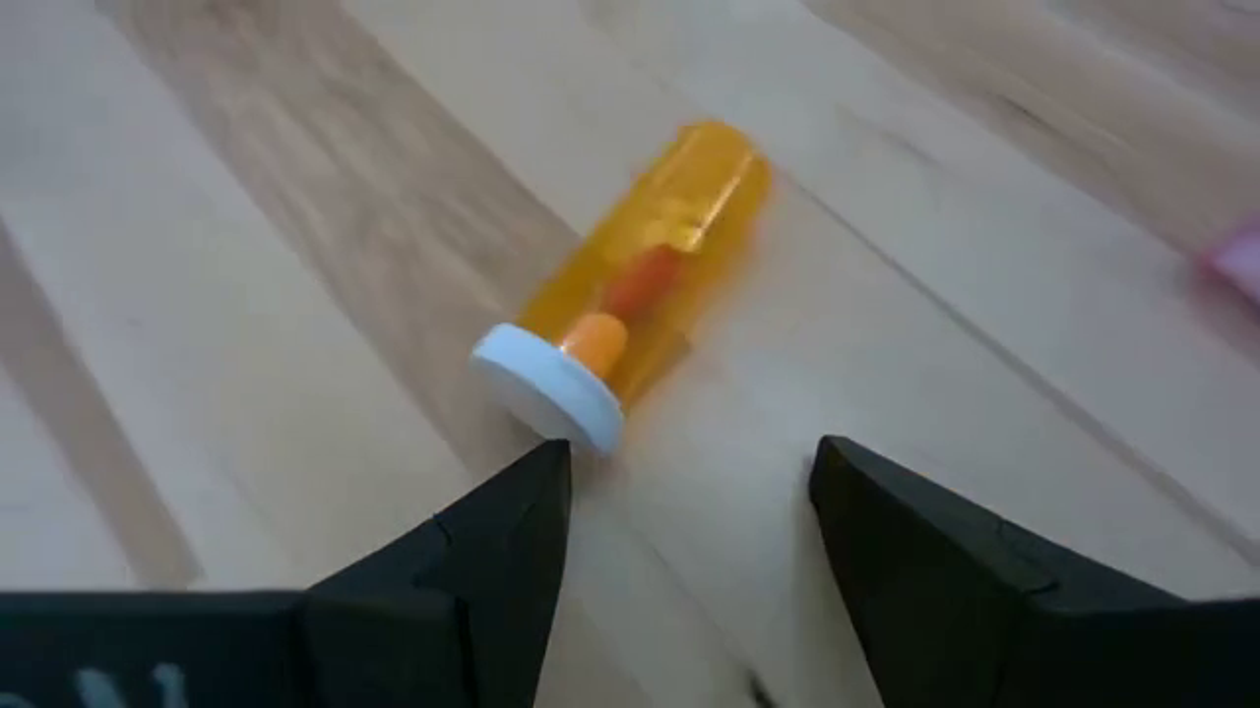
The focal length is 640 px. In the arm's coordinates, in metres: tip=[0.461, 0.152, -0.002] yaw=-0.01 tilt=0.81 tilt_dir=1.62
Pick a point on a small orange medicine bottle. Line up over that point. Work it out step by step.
Small orange medicine bottle: at (640, 278)
Going straight down, the gripper lands at: (700, 469)
Error right in the image ≈ -0.010 m
Error up in the image ≈ 0.030 m
Image right, in the arm's axes = (cos(yaw), sin(yaw)) = (cos(-0.01), sin(-0.01)) = (1.000, -0.010)
Image up, in the arm's axes = (-sin(yaw), cos(yaw)) = (0.010, 1.000)
Move = error right · image right + error up · image up = -0.010 · (1.000, -0.010) + 0.030 · (0.010, 1.000) = (-0.010, 0.030) m
Goal = tip + move = (0.461, 0.152) + (-0.010, 0.030) = (0.451, 0.182) m
Distance to move = √((-0.010)² + 0.030²) = 0.032 m
Already lined up (within 0.02 m)? 0.032 ≥ 0.02, so no
